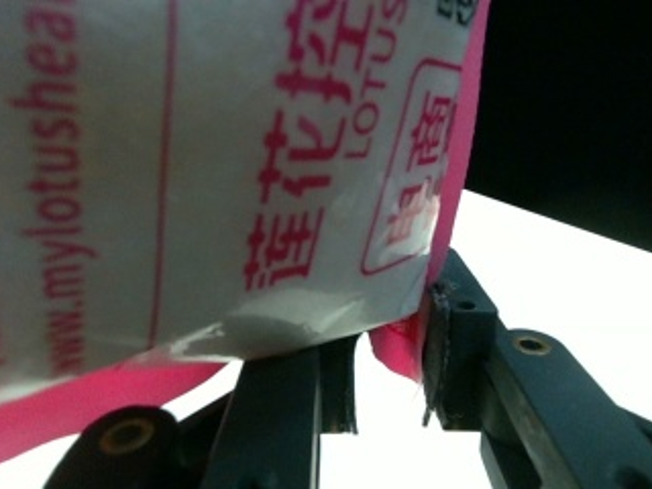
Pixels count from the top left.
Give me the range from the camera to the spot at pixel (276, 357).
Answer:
7.0 centimeters.
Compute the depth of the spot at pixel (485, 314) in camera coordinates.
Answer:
7.4 centimeters.
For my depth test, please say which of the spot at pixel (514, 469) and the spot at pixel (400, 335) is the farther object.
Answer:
The spot at pixel (400, 335).
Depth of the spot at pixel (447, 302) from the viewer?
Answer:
7.6 centimeters.
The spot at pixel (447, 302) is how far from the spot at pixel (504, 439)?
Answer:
2.4 centimeters.
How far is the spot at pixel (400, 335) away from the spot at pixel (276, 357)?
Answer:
3.1 centimeters.
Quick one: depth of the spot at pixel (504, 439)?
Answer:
7.2 centimeters.
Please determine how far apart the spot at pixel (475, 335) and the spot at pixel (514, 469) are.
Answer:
2.1 centimeters.
